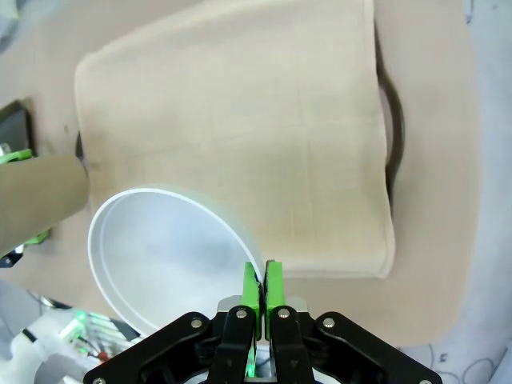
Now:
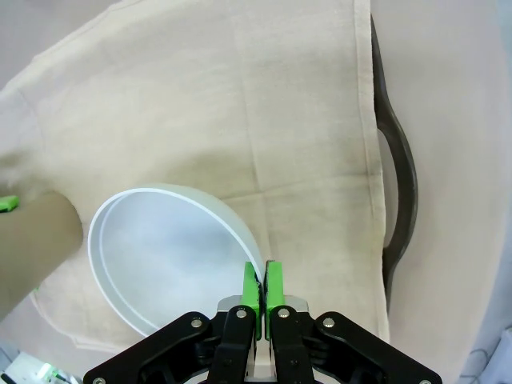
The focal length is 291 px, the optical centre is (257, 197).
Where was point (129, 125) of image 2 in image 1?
[217, 78]
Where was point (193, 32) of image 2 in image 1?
[267, 23]
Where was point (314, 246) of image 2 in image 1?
[339, 164]
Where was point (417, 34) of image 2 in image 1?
[405, 31]
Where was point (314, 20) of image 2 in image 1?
[341, 21]
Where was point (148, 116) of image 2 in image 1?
[232, 73]
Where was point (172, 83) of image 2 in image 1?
[251, 53]
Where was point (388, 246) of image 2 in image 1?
[389, 163]
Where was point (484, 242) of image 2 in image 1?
[464, 177]
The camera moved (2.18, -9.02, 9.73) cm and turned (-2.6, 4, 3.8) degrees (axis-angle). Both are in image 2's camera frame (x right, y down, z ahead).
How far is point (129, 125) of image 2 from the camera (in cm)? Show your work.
Same point in image 1: (217, 78)
Lens distortion: too large to triangulate
Depth ≈ 20.4 cm
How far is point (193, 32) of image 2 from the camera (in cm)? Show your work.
Same point in image 1: (267, 23)
Lens distortion: too large to triangulate
Depth ≈ 17.0 cm
